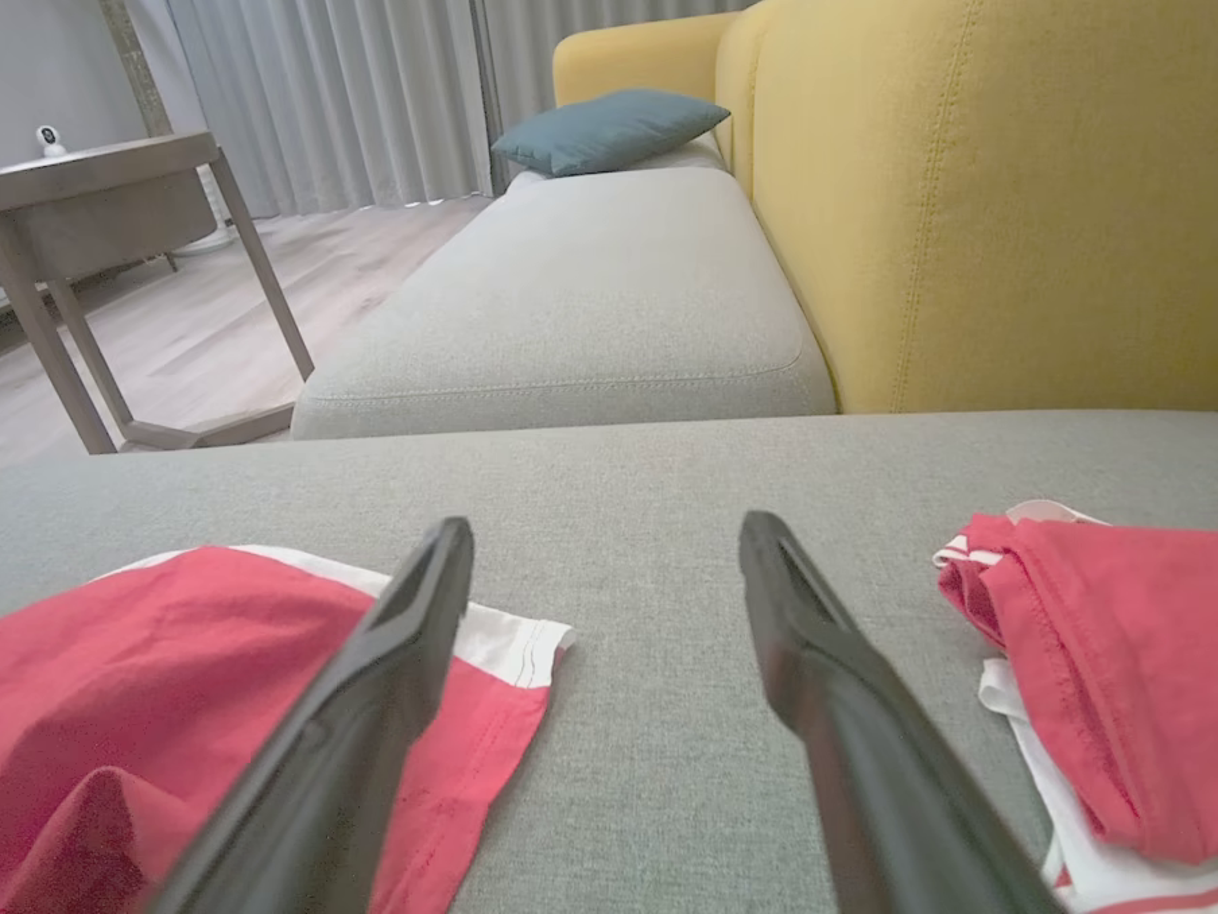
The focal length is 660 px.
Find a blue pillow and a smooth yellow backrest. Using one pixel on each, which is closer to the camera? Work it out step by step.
Blue pillow: at (592, 136), depth ≈ 157.6 cm
Smooth yellow backrest: at (1054, 130), depth ≈ 42.9 cm
Depths: 42.9 < 157.6
Closer to the camera: smooth yellow backrest
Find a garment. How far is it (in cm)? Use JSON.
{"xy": [11, 787], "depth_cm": 16.5}
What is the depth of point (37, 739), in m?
0.173
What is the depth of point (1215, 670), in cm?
19.8
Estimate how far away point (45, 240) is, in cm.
94.3
